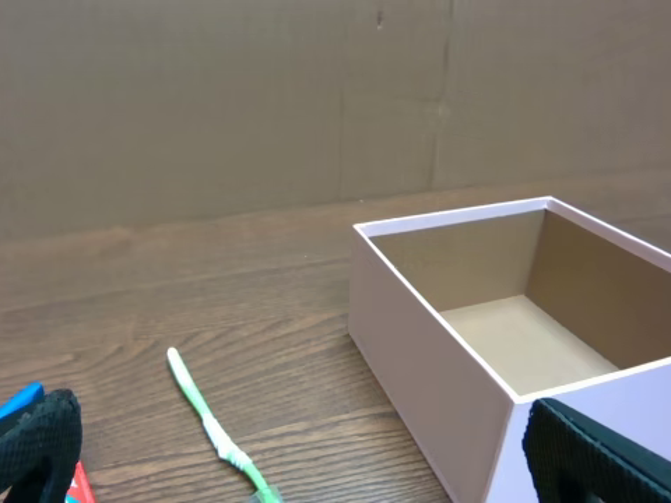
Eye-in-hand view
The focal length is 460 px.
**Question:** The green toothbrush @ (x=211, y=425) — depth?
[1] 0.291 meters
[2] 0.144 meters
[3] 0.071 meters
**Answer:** 1

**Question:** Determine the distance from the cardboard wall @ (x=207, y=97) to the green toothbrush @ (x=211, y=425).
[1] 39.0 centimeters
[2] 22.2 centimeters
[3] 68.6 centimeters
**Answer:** 1

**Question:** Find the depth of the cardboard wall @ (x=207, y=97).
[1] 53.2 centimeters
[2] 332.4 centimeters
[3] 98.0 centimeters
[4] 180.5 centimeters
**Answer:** 1

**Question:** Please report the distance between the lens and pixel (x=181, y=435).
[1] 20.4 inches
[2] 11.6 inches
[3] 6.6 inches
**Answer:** 2

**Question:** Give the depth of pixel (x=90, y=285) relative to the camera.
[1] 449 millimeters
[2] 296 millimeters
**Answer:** 1

